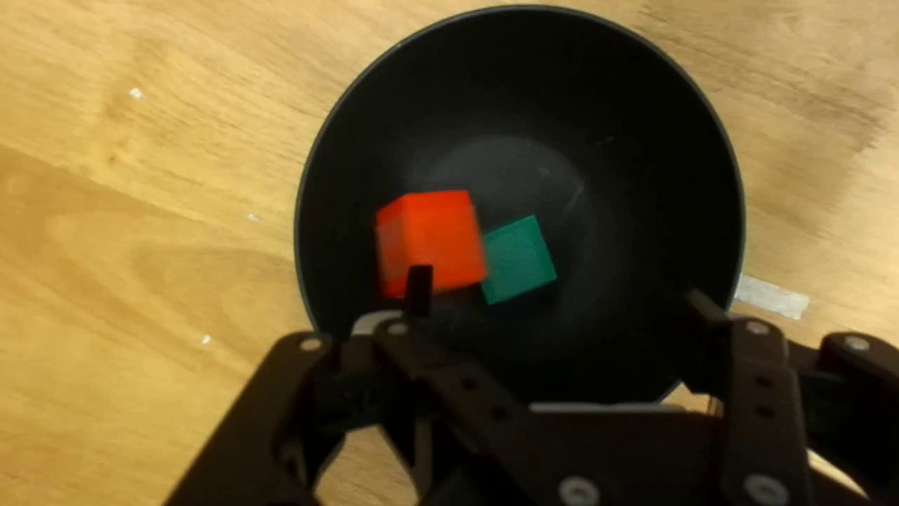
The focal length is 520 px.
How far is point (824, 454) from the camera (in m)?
0.116
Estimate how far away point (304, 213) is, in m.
0.193
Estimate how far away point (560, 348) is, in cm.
25.9
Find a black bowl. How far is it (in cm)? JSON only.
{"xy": [649, 126], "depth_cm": 22.2}
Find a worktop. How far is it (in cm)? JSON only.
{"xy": [134, 246], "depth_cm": 27.0}
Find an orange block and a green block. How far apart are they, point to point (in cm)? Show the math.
Orange block: pixel (443, 237), depth ≈ 20.6 cm
Green block: pixel (519, 259), depth ≈ 24.1 cm
Offset across the image ≈ 3.6 cm
Depth offset = 24.1 − 20.6 = 3.5 cm
Distance = √(offset across the image² + depth offset²) = √(3.6² + 3.5²) = 5.0 cm
